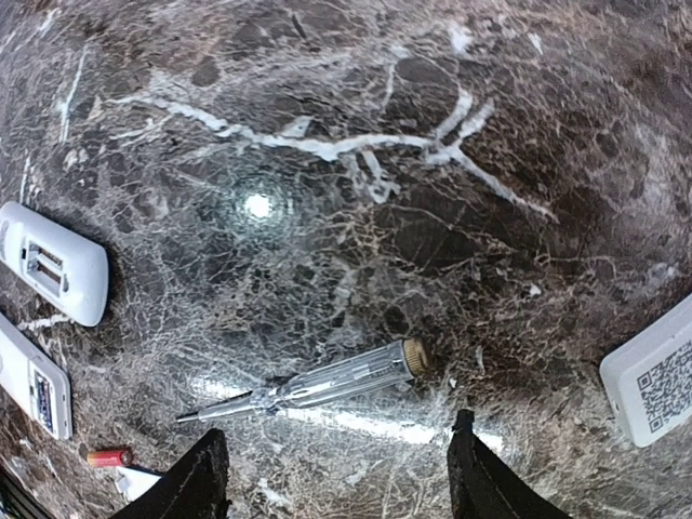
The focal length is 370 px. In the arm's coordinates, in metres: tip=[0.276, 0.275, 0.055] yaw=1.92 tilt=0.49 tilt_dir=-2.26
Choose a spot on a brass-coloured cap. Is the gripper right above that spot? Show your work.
Brass-coloured cap: pixel (414, 350)
Where the gripper would land: (364, 399)
Offset right in the image ≈ 0.018 m
Offset up in the image ≈ 0.021 m
Image right, in the arm's axes = (cos(yaw), sin(yaw)) = (cos(1.92), sin(1.92)) = (-0.342, 0.940)
Image up, in the arm's axes = (-sin(yaw), cos(yaw)) = (-0.940, -0.342)
Move = offset right × image right + offset up × image up = 0.018 × (-0.342, 0.940) + 0.021 × (-0.940, -0.342) = (-0.026, 0.010) m
Target = tip + move = (0.276, 0.275) + (-0.026, 0.010) = (0.250, 0.285) m
Distance to move = √((-0.026)² + 0.010²) = 0.028 m
Lined up (within 0.02 m)? 0.028 ≥ 0.02, so no
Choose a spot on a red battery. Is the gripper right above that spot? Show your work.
Red battery: pixel (100, 458)
Where the gripper would land: (364, 399)
Offset right in the image ≈ -0.168 m
Offset up in the image ≈ -0.075 m
Image right, in the arm's axes = (cos(yaw), sin(yaw)) = (cos(1.92), sin(1.92)) = (-0.342, 0.940)
Image up, in the arm's axes = (-sin(yaw), cos(yaw)) = (-0.940, -0.342)
Move = offset right × image right + offset up × image up = -0.168 × (-0.342, 0.940) + (-0.075) × (-0.940, -0.342) = (0.128, -0.132) m
Target = tip + move = (0.276, 0.275) + (0.128, -0.132) = (0.404, 0.143) m
Distance to move = √(0.128² + (-0.132)²) = 0.184 m
Lined up (within 0.02 m)? 0.184 ≥ 0.02, so no
